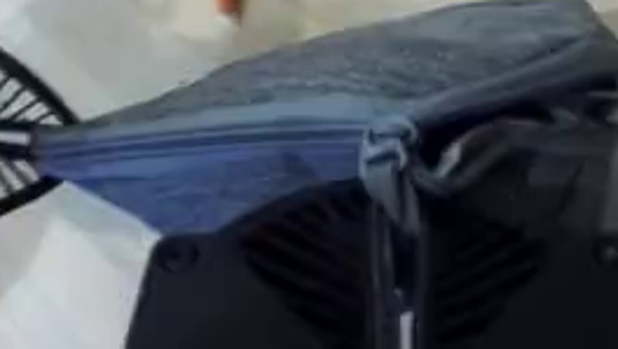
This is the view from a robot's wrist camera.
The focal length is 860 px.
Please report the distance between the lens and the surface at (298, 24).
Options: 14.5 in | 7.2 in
14.5 in
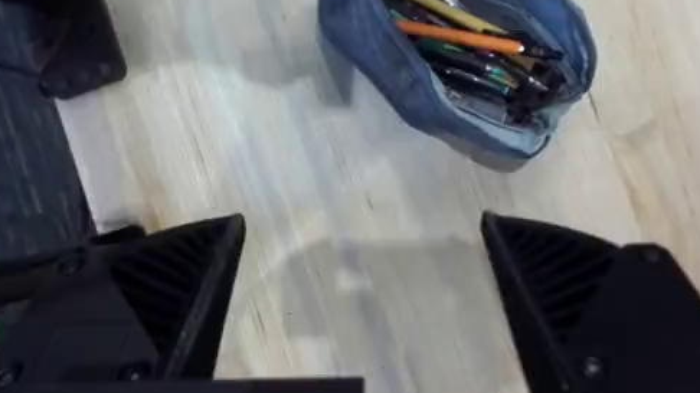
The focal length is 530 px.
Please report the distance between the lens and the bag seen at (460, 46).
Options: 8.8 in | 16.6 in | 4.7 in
16.6 in
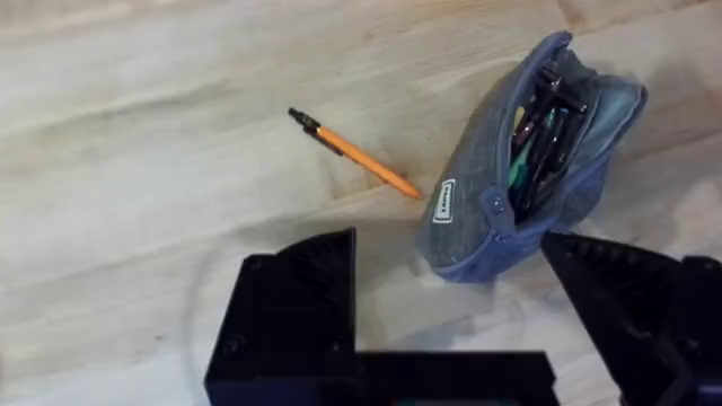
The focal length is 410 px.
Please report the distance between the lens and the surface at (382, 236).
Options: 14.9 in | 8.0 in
14.9 in
